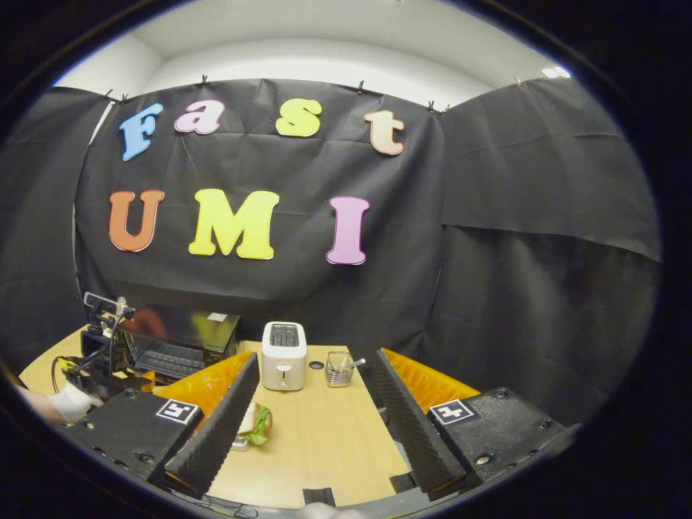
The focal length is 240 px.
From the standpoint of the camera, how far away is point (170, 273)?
720 mm

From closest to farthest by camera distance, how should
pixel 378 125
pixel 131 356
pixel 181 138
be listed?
pixel 131 356
pixel 181 138
pixel 378 125

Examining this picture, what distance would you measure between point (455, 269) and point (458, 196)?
347 mm

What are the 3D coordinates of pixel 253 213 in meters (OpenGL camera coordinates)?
(-0.347, 0.204, -0.813)

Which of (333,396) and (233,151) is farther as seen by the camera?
(233,151)

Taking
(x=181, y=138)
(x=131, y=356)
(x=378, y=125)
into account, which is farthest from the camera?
(x=378, y=125)

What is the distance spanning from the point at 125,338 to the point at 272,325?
17.70 inches

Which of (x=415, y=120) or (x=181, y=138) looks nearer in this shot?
(x=181, y=138)

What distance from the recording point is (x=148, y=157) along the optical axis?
0.619 meters

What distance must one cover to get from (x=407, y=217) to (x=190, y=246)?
0.897m

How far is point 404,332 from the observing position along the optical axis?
98.1cm

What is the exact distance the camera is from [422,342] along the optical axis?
3.215 ft

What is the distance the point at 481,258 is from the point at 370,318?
0.529 m

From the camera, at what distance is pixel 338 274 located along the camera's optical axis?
0.900 meters

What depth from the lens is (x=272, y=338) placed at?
567 millimetres

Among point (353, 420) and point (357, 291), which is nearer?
point (353, 420)

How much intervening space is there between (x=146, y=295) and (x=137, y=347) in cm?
41.1

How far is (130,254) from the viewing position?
649mm

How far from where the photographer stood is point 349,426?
42.7cm

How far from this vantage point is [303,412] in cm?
45.7

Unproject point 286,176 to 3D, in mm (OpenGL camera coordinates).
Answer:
(-222, 372, -828)

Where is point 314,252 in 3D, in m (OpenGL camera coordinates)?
(-0.118, 0.029, -0.867)

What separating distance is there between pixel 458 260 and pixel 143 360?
1165 millimetres
